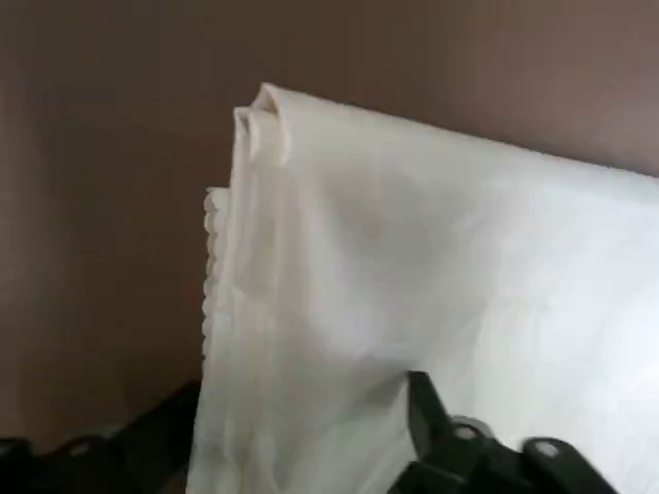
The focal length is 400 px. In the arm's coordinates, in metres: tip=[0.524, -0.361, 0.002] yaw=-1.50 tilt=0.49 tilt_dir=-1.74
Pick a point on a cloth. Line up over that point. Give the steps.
Cloth: pixel (383, 246)
Spot straight below the gripper: (310, 382)
Gap right in the picture ≈ 0.019 m
Gap up in the picture ≈ 0.056 m
Picture right, in the arm's axes = (cos(yaw), sin(yaw)) = (cos(-1.50), sin(-1.50)) = (0.071, -0.997)
Picture up, in the arm's axes = (-sin(yaw), cos(yaw)) = (0.997, 0.071)
Move = gap right × picture right + gap up × picture up = 0.019 × (0.071, -0.997) + 0.056 × (0.997, 0.071) = (0.057, -0.015) m
New position = tip + move = (0.524, -0.361) + (0.057, -0.015) = (0.581, -0.376) m
Length of the move = √(0.057² + (-0.015)²) = 0.059 m
Lined up before moving (within 0.02 m)? 0.059 ≥ 0.02, so no
